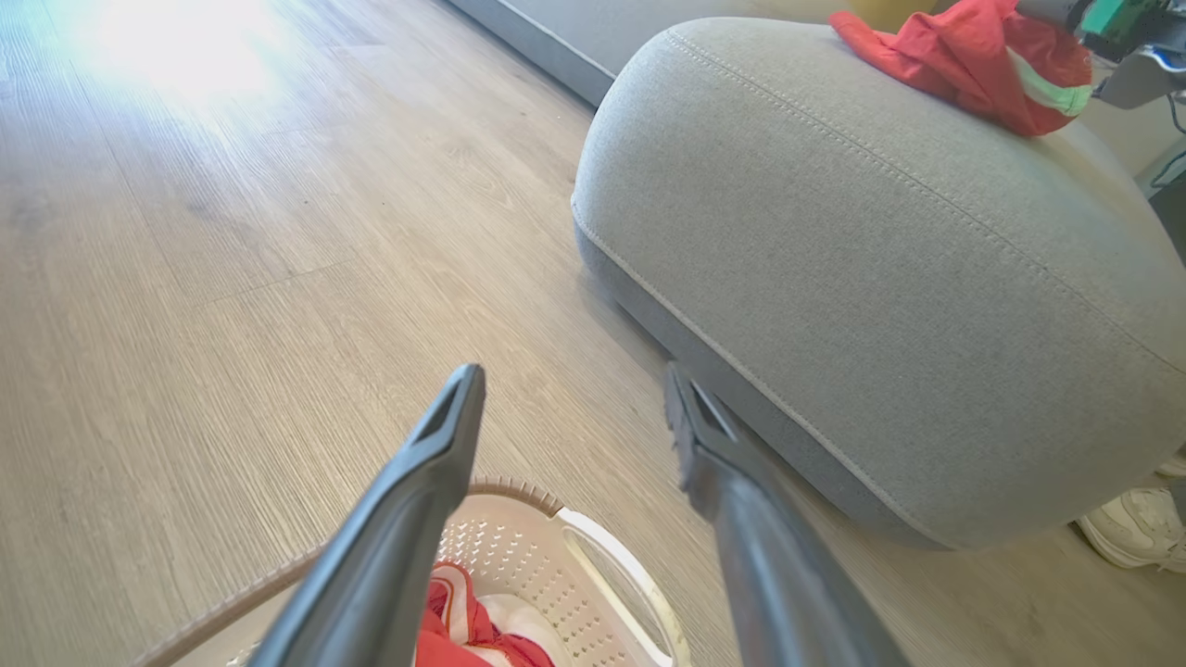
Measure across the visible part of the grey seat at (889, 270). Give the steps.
Actual size: about 35.4 cm
Opposite edges: (746, 422), (1016, 136)
Size in pixels = sqrt((1016 - 746)^2 + (422 - 136)^2) = 393 px
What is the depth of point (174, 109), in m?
0.654
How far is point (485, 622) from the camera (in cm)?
32.7
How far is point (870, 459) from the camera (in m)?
0.406
